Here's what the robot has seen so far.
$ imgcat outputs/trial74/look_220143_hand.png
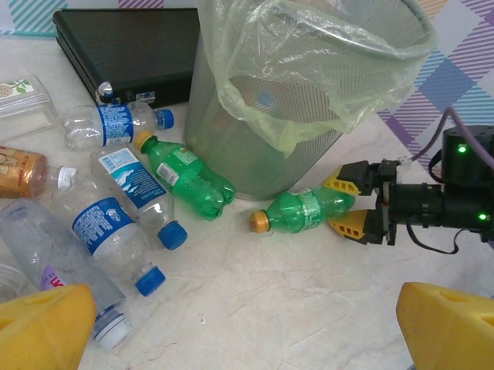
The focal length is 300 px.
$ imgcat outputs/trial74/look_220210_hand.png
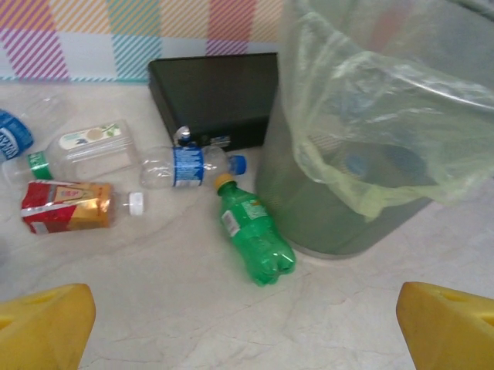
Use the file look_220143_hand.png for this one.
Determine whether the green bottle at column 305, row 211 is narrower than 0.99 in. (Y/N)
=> N
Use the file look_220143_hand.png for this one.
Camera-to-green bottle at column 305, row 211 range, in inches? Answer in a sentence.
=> The green bottle at column 305, row 211 sits about 16.8 in away.
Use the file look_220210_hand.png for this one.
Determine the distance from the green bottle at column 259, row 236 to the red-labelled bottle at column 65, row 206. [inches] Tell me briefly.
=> Estimated: 8.9 in.
